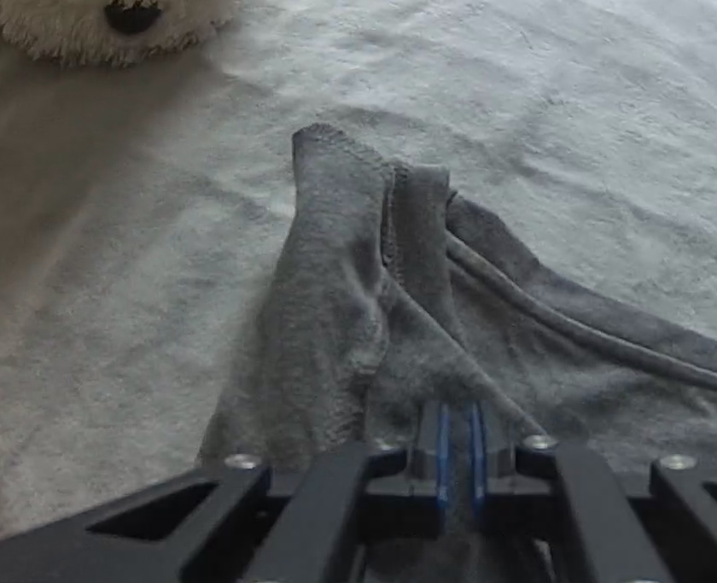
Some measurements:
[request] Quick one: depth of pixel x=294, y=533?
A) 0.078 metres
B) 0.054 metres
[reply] A)
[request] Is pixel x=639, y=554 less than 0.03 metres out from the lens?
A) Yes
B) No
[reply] B)
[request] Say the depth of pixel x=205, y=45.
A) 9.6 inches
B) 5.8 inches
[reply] A)
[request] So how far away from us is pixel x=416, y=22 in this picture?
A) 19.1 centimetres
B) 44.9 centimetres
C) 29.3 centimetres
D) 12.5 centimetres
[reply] C)
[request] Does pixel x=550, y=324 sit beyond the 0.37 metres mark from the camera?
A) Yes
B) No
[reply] B)
